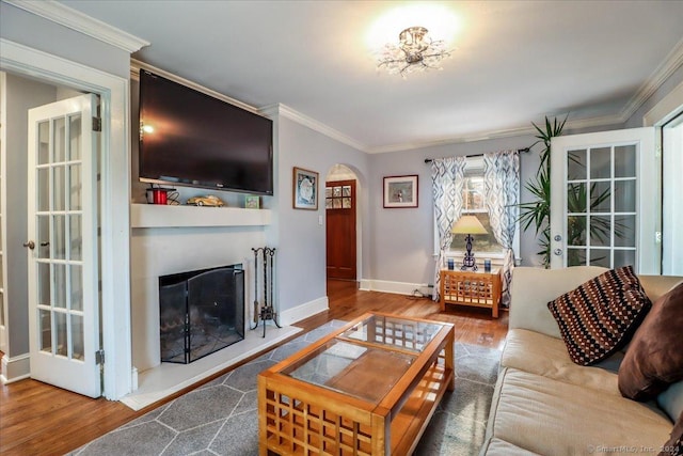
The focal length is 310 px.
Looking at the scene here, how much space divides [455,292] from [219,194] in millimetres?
3062

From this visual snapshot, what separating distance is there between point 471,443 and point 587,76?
9.56ft

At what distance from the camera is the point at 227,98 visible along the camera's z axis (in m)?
3.07

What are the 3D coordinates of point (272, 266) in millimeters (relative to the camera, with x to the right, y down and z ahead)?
(-747, 417, 3408)

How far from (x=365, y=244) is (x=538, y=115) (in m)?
2.92

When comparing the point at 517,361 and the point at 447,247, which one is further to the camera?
the point at 447,247

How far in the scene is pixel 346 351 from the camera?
1889 mm

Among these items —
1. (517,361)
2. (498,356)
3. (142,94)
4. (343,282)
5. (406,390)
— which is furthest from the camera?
(343,282)

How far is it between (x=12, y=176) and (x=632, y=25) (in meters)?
4.29

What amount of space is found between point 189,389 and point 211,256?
1.15m

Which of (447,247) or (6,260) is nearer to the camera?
(6,260)

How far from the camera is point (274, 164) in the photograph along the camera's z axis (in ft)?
11.1

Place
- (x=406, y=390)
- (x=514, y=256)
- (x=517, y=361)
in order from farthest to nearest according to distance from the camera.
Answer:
(x=514, y=256) > (x=517, y=361) > (x=406, y=390)

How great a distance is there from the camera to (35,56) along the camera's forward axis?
1653 millimetres

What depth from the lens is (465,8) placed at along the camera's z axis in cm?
175

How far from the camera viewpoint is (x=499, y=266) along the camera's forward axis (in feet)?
13.8

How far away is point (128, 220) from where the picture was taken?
2055mm

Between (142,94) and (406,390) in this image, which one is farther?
(142,94)

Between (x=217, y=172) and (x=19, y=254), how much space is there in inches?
60.0

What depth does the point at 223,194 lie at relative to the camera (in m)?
3.16

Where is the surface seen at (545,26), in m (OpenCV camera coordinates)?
(1.25, -1.24, 1.93)

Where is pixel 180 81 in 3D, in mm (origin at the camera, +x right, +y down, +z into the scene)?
(-1355, -1233, 2650)

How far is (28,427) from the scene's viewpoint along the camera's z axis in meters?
1.73
